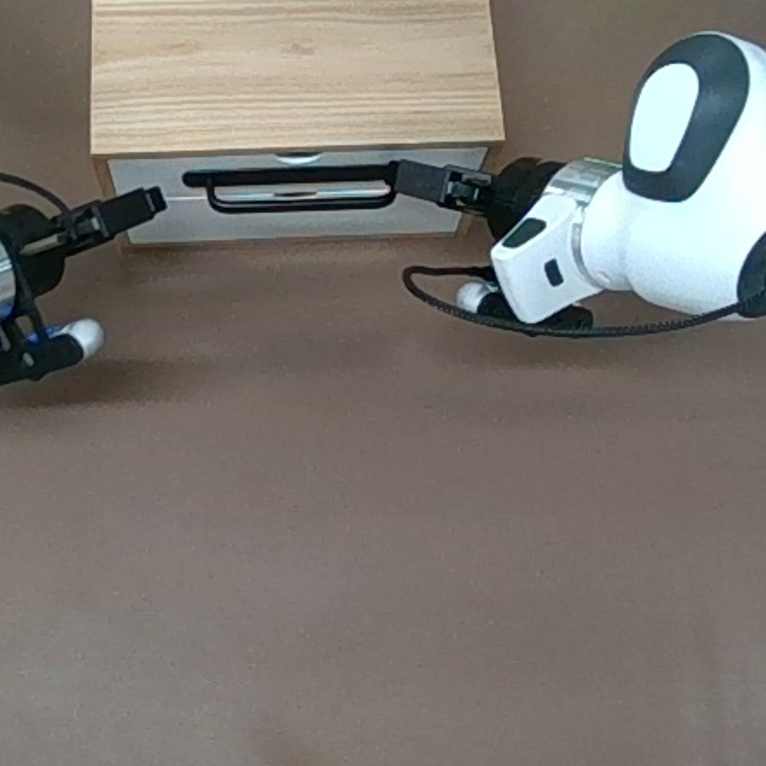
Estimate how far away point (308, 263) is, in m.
1.141
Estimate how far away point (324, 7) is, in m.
0.984
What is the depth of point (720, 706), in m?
0.993
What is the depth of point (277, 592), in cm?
103.4
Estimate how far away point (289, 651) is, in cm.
101.5
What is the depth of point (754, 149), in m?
0.684
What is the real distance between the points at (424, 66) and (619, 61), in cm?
35.4
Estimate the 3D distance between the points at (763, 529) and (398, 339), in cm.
38.0
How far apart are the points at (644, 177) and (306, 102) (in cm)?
31.9
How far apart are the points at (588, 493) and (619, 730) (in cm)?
21.0
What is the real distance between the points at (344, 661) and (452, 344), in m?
0.319
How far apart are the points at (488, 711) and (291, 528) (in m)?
0.236
